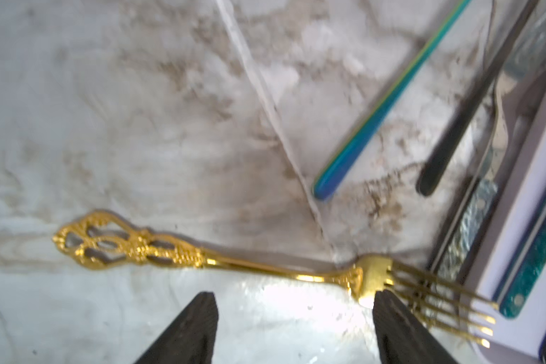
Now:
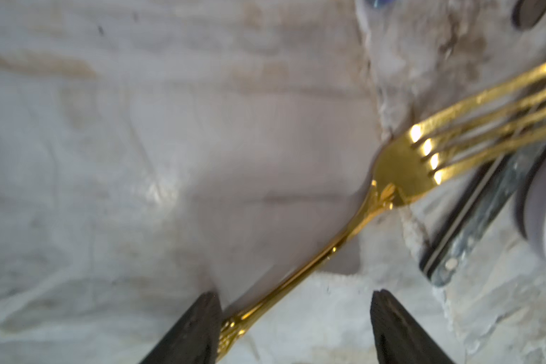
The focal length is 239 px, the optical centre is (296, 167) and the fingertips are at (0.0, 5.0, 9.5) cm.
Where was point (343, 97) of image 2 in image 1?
[306, 252]
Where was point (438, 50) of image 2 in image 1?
[368, 215]
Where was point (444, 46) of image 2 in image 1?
[372, 212]
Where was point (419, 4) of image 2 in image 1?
[349, 192]
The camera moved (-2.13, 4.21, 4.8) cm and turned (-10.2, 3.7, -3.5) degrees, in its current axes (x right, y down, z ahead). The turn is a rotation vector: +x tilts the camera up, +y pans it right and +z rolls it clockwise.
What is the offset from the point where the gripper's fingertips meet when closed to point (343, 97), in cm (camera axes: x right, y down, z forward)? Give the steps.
Same point in image 1: (306, 252)
Lens distortion: small, but non-square pixels can throw off triangulation
Estimated depth ≈ 8.3 cm
Right of the camera = (x - centre x) * depth / focal length = (343 - 296) * 8.3 / 239 = 1.6 cm
Down from the camera = (y - centre y) * depth / focal length = (97 - 167) * 8.3 / 239 = -2.4 cm
Offset = (right, down, depth) - fingertips = (1.6, -2.4, 8.3) - (0.0, 5.0, 9.5) = (1.6, -7.4, -1.2) cm
Between the fingers? no
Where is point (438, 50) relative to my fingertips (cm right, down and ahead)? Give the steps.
Same point in image 1: (368, 215)
Lens distortion: small, but non-square pixels can throw off triangulation
Estimated depth ≈ 8.5 cm
Right of the camera ≈ 5.0 cm
Down from the camera ≈ -3.9 cm
Offset = (right, down, depth) - fingertips = (5.0, -3.9, 8.5) - (0.0, 5.0, 9.5) = (5.0, -8.9, -1.0) cm
Between the fingers? no
